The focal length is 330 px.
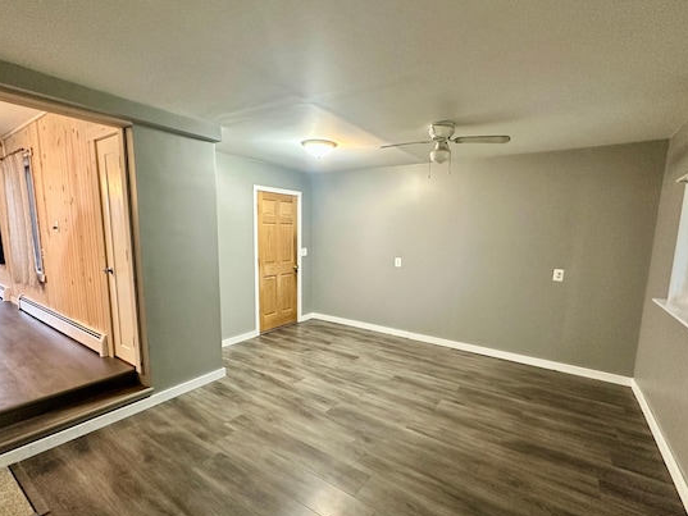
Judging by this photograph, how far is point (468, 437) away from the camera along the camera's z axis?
2.44 meters

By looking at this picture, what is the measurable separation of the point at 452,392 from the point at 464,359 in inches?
36.2

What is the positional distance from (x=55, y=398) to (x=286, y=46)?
2.97 metres

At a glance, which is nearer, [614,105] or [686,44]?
[686,44]

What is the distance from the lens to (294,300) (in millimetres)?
5456

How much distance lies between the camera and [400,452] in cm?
226

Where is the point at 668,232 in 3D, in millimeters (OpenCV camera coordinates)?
(2770, -207, 2834)

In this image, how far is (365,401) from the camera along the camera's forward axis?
116 inches

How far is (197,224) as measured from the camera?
3.09 m

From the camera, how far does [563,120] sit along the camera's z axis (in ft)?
8.85

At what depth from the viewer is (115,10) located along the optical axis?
1477mm

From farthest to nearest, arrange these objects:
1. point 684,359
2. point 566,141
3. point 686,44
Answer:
point 566,141 → point 684,359 → point 686,44

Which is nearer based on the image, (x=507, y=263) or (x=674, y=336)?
(x=674, y=336)

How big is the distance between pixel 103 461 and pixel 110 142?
2.48 meters

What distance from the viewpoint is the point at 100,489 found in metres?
1.86

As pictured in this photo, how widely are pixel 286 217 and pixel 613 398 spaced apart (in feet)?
14.7

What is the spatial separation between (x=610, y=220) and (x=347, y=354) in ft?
10.4

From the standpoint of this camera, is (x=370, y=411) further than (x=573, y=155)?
No

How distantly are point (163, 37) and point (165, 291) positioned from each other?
1.93 metres

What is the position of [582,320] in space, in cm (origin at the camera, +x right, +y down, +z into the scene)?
(257, 69, 352)

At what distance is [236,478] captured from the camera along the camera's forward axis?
1.99 m

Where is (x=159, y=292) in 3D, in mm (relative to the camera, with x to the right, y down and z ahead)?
(-1579, 307, 2818)

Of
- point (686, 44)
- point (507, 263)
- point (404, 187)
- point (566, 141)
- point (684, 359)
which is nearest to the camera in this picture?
point (686, 44)
